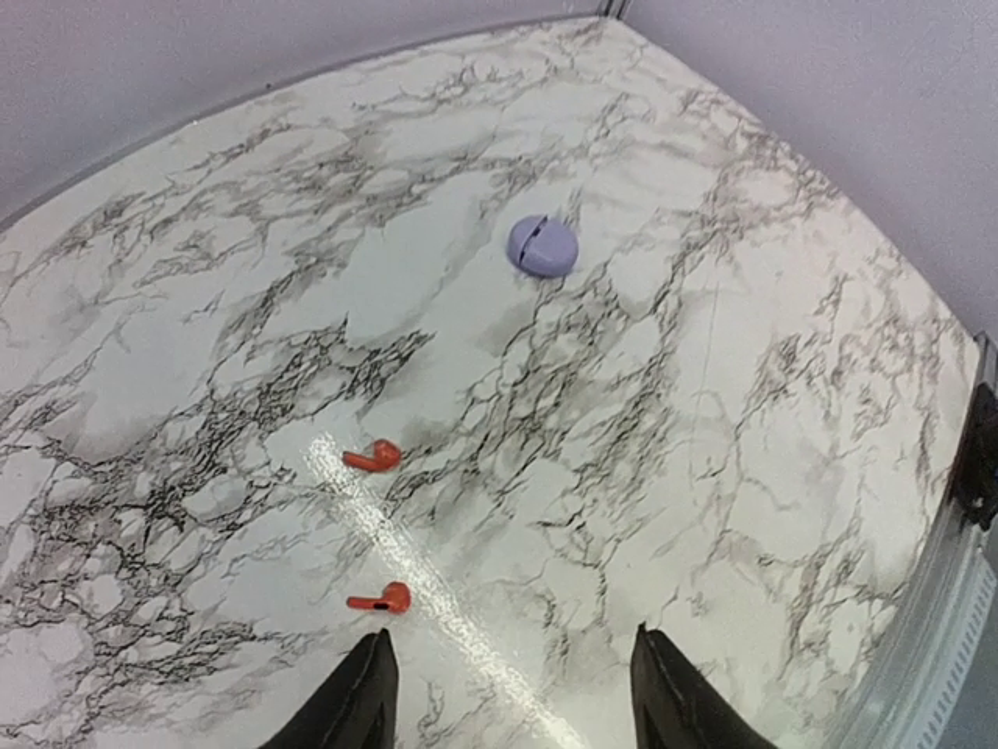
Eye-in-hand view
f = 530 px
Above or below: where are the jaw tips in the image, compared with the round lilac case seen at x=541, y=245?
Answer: Below.
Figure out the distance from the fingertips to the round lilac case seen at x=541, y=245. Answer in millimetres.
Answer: 308 millimetres.
